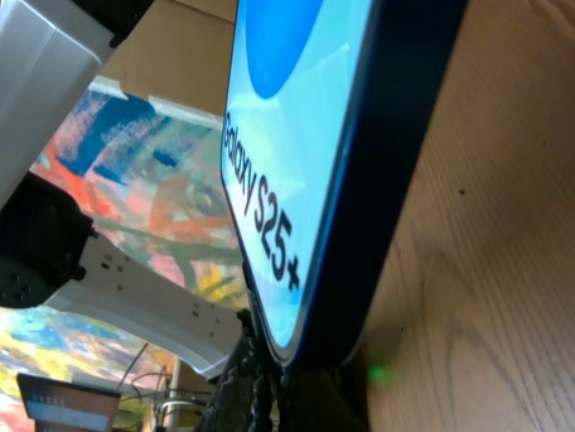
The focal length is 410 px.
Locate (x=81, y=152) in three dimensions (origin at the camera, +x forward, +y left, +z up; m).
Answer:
(0.983, 0.512, 0.158)

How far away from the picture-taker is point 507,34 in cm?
40.8

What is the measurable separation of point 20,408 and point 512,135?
7.861 feet

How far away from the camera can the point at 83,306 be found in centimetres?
35.7

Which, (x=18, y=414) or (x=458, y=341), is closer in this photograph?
(x=458, y=341)

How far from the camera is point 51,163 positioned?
100.4 cm

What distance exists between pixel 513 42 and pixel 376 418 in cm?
40.4

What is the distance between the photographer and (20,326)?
4.848ft

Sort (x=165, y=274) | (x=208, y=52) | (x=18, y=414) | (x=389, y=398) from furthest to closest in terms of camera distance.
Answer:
1. (x=18, y=414)
2. (x=165, y=274)
3. (x=208, y=52)
4. (x=389, y=398)

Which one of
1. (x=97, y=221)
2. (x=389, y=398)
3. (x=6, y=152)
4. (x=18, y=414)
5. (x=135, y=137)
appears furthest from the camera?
(x=18, y=414)

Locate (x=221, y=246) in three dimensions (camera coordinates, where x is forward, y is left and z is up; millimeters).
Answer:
(1242, 203, -94)

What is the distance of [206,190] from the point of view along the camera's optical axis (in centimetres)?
108.4

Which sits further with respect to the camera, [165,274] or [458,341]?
[165,274]

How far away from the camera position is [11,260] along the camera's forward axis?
293mm

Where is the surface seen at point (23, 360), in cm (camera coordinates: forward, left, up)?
(163.4, 110.6, -60.6)

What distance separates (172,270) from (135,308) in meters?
0.961

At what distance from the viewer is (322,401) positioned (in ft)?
0.217

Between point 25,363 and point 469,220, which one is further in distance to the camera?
point 25,363

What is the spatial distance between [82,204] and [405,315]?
96.4 centimetres

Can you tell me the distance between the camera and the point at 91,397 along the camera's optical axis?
5.423 ft

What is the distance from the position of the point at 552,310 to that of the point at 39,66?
1.187 feet

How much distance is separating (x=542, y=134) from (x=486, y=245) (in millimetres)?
101

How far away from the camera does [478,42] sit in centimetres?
44.4
